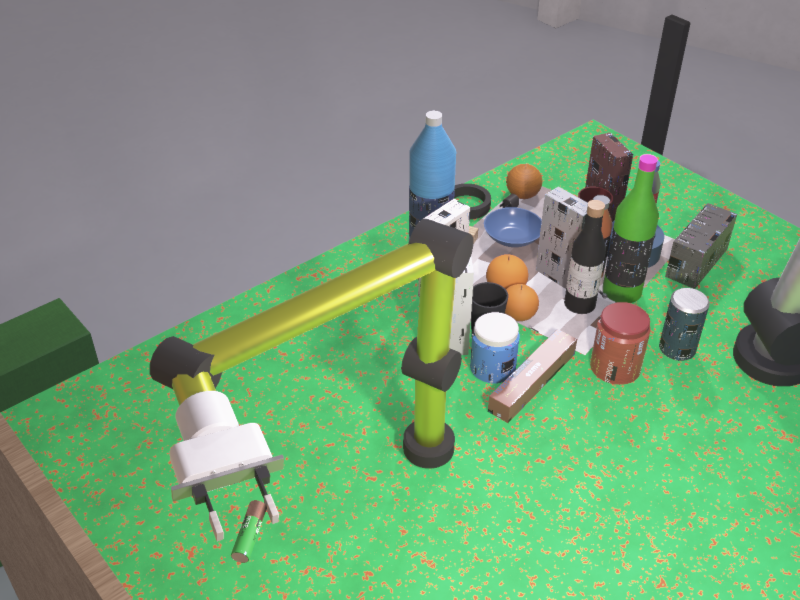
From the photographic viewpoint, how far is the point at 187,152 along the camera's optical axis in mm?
3912

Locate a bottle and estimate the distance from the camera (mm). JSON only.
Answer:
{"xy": [632, 237], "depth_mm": 1747}

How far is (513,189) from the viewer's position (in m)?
2.074

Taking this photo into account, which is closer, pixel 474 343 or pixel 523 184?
pixel 474 343

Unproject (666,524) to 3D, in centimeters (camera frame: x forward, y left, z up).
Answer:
(146.9, -40.4, -34.1)

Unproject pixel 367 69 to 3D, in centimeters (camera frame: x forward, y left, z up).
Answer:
(444.2, 14.9, 105.7)

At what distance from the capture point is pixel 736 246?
198.5 cm

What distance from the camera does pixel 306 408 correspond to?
1.646 m

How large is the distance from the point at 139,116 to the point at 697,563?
10.916 feet

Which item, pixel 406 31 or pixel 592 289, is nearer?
pixel 592 289

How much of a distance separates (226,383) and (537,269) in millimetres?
652

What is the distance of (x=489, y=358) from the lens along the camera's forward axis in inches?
64.78

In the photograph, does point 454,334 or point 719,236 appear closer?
point 454,334

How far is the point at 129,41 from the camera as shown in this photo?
464.8 centimetres

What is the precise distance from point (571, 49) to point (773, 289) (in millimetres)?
3163

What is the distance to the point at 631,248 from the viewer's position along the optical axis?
1.763m

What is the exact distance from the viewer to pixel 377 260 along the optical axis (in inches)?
50.79

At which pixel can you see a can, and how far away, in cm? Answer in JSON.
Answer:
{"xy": [684, 324], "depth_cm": 167.3}

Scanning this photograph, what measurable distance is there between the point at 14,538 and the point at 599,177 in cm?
128.3
